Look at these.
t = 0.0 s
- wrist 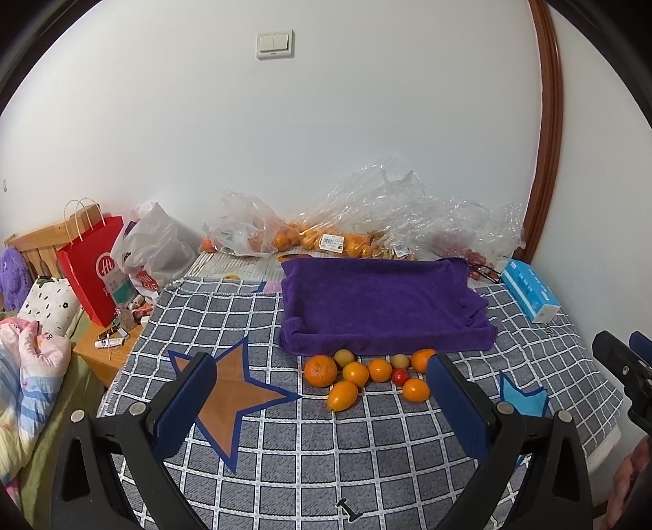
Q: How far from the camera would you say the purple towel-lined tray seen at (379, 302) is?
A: ~44.0 cm
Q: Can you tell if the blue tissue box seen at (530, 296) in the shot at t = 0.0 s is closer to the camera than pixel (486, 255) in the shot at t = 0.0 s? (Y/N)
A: Y
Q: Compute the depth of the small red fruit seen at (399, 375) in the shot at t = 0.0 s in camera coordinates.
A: ~29.8 cm
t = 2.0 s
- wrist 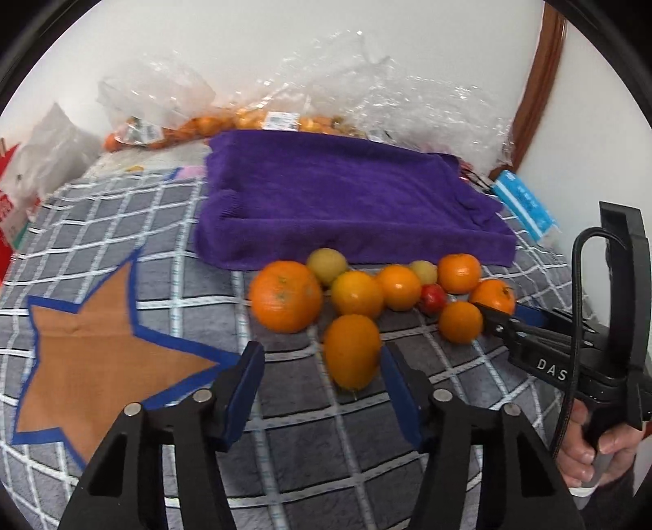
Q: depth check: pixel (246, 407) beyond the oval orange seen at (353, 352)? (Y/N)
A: N
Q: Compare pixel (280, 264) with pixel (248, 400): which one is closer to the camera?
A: pixel (248, 400)
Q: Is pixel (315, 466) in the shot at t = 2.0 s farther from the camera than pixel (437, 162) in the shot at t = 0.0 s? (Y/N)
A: N
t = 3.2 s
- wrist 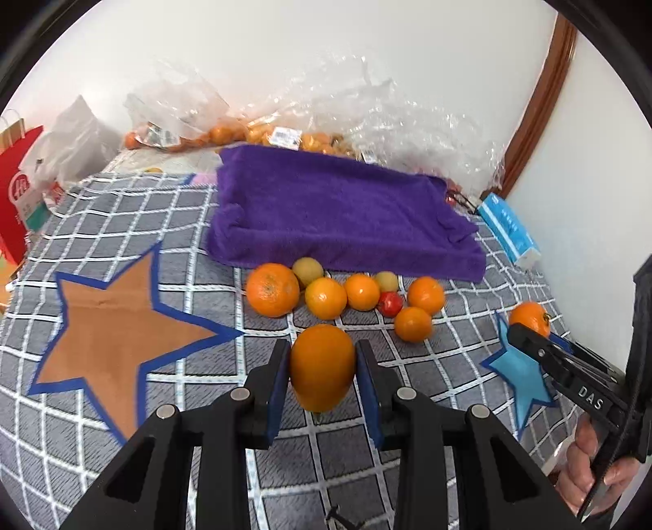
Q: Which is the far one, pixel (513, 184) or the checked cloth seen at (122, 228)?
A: pixel (513, 184)
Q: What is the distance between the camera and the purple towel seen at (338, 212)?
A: ~31.1 cm
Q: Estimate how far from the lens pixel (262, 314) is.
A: ~18.5 cm
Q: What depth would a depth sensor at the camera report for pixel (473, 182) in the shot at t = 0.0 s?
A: ~56.3 cm
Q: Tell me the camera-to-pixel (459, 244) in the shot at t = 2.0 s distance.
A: ~20.8 cm
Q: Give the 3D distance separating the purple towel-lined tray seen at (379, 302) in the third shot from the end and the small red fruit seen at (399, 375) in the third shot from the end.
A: ~16.6 cm
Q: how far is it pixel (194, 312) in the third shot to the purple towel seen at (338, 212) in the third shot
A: ~21.3 cm
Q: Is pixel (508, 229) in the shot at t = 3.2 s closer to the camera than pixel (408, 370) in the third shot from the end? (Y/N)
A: N
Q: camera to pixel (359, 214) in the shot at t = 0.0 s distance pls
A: ~56.7 cm
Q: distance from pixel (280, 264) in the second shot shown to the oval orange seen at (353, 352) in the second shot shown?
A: ~6.3 cm
